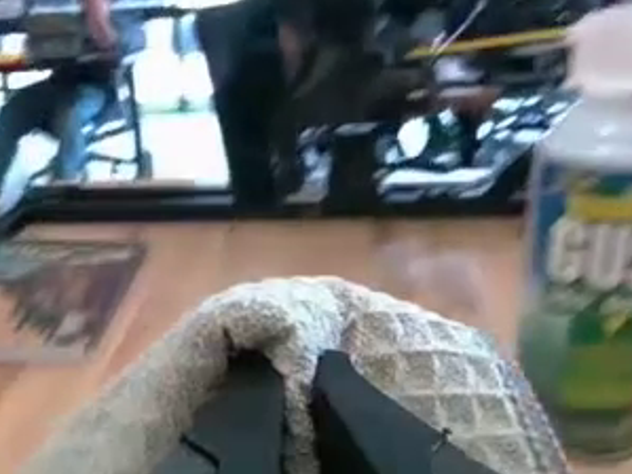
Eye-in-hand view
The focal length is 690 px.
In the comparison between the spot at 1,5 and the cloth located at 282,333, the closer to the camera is the cloth located at 282,333.
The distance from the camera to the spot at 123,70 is 318.2 cm.
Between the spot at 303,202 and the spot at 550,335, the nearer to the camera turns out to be the spot at 550,335.
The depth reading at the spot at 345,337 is 11.1 cm.
